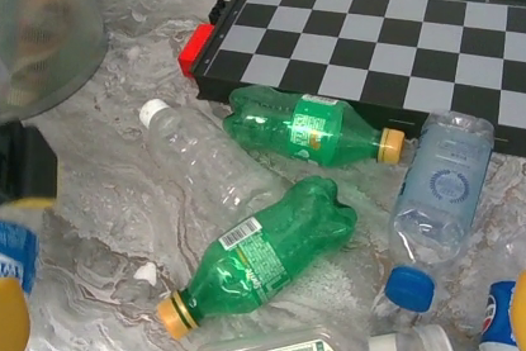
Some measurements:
Query: With y pointing up, when moving the mouse from the yellow-capped green bottle at (x=243, y=269) to the small red block at (x=204, y=31), is the vertical offset positive or negative?
[A] positive [B] negative
Result: [A]
Query: With depth measured from the camera, does `depth(the small red block at (x=204, y=31)) < depth(the yellow-capped green bottle at (x=243, y=269))` hold?
[A] yes [B] no
Result: [B]
